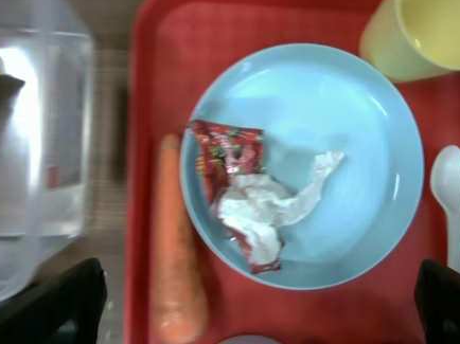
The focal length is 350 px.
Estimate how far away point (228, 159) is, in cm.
24.6
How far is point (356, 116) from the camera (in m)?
0.28
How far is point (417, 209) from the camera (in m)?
0.26
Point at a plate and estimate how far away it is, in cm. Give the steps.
Pixel: (301, 91)
Opposite edges: (302, 43), (302, 288)
Apparent size = 288 − 43 = 245 px
Physical size ≈ 18.4 cm
Depth = focal length × physical size / apparent size = 350 × 18.4 / 245 = 26.3 cm
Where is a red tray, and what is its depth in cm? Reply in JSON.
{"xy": [212, 19], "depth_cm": 27.5}
